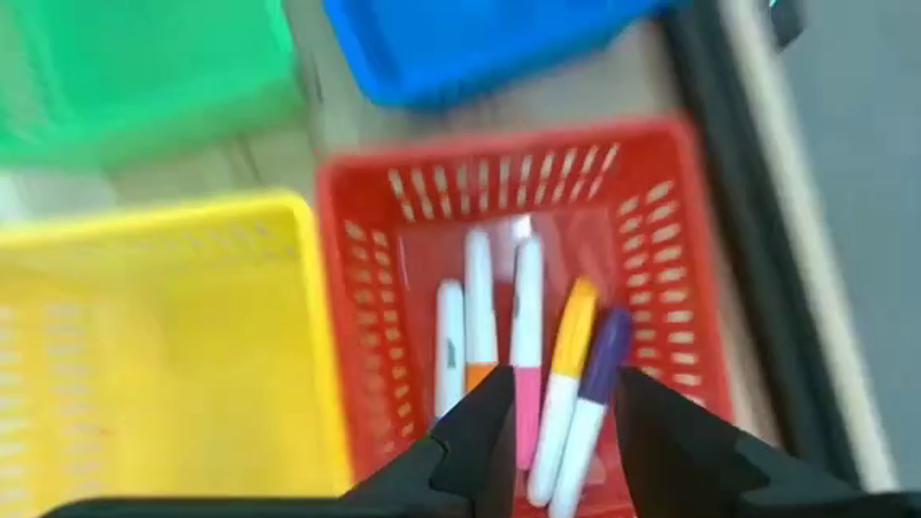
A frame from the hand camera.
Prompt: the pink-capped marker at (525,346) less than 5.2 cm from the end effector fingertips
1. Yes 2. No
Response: 2

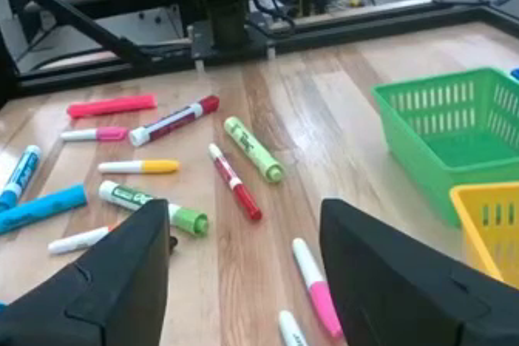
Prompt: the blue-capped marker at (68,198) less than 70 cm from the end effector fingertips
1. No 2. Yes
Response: 2

